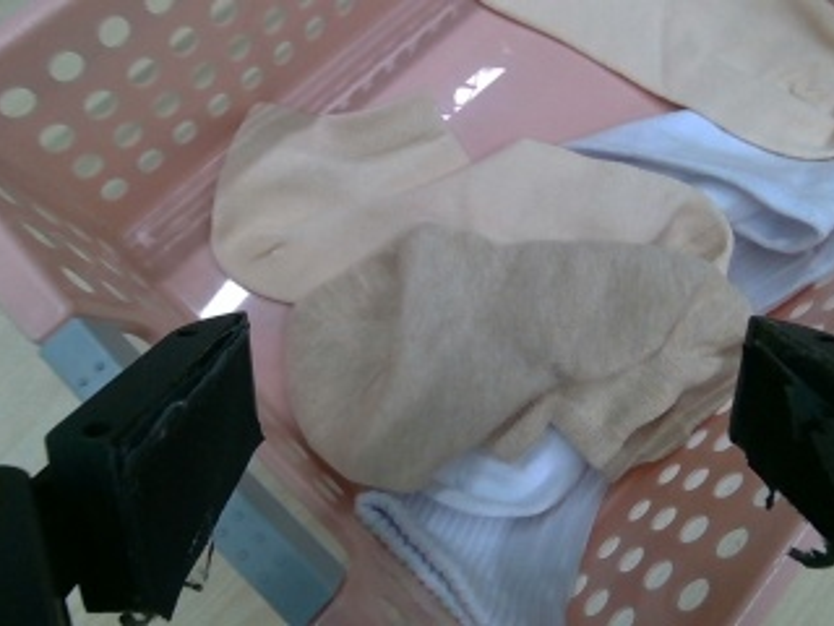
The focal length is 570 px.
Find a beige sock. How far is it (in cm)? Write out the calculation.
Pixel: (321, 196)
Endpoints: (213, 207), (692, 190)
Apparent span = sqrt((692 - 213)^2 + (207 - 190)^2) = 479 px
True span: about 16.6 cm
Distance from the camera = focal length * true span / apparent span = 570 * 16.6 / 479 = 19.8 cm
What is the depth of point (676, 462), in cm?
18.2
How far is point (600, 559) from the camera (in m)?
0.173
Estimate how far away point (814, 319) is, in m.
0.182
